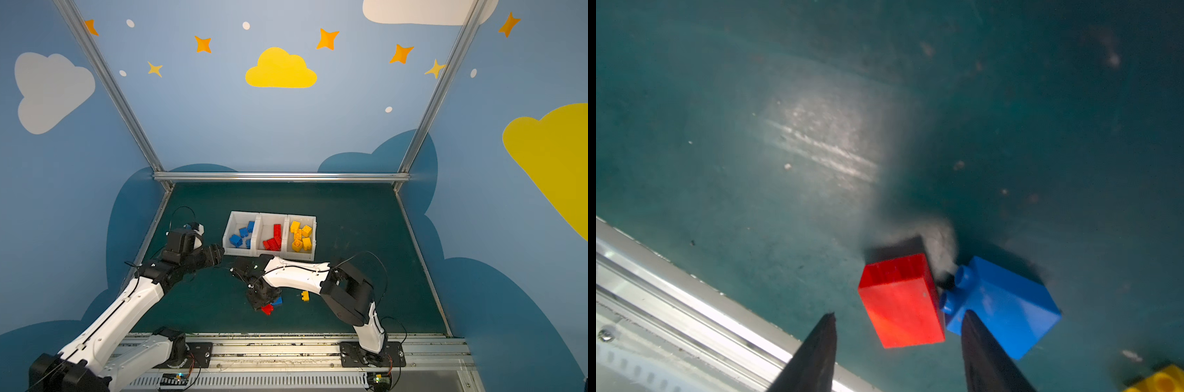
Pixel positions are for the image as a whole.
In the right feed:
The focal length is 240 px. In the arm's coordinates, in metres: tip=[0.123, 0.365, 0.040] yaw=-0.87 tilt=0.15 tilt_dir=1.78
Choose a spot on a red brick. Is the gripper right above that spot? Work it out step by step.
Red brick: pixel (901, 300)
Spot straight below the gripper: (894, 298)
Error right in the picture ≈ 0.004 m
Error up in the picture ≈ 0.000 m
Picture right, in the arm's axes = (cos(yaw), sin(yaw)) = (cos(-0.87), sin(-0.87)) = (0.645, -0.764)
Picture up, in the arm's axes = (-sin(yaw), cos(yaw)) = (0.764, 0.645)
Move = error right * picture right + error up * picture up = 0.004 * (0.645, -0.764) + 0.000 * (0.764, 0.645) = (0.003, -0.003) m
Goal = tip + move = (0.123, 0.365) + (0.003, -0.003) = (0.126, 0.362) m
Length of the move = sqrt(0.003^2 + (-0.003)^2) = 0.004 m
Lined up (within 0.02 m)? 0.004 < 0.02, so yes
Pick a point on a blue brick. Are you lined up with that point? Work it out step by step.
Blue brick: pixel (1003, 306)
Spot straight below the gripper: (894, 298)
Error right in the picture ≈ 0.047 m
Error up in the picture ≈ 0.003 m
Picture right, in the arm's axes = (cos(yaw), sin(yaw)) = (cos(-0.87), sin(-0.87)) = (0.645, -0.764)
Picture up, in the arm's axes = (-sin(yaw), cos(yaw)) = (0.764, 0.645)
Move = error right * picture right + error up * picture up = 0.047 * (0.645, -0.764) + 0.003 * (0.764, 0.645) = (0.033, -0.034) m
Goal = tip + move = (0.123, 0.365) + (0.033, -0.034) = (0.156, 0.331) m
Length of the move = sqrt(0.033^2 + (-0.034)^2) = 0.047 m
Lined up (within 0.02 m)? 0.047 >= 0.02, so no
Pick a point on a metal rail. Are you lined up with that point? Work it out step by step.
Metal rail: pixel (665, 309)
Spot straight below the gripper: (894, 298)
Error right in the picture ≈ -0.155 m
Error up in the picture ≈ -0.044 m
Picture right, in the arm's axes = (cos(yaw), sin(yaw)) = (cos(-0.87), sin(-0.87)) = (0.645, -0.764)
Picture up, in the arm's axes = (-sin(yaw), cos(yaw)) = (0.764, 0.645)
Move = error right * picture right + error up * picture up = -0.155 * (0.645, -0.764) + (-0.044) * (0.764, 0.645) = (-0.134, 0.090) m
Goal = tip + move = (0.123, 0.365) + (-0.134, 0.090) = (-0.011, 0.455) m
Length of the move = sqrt((-0.134)^2 + 0.090^2) = 0.161 m
Lined up (within 0.02 m)? 0.161 >= 0.02, so no
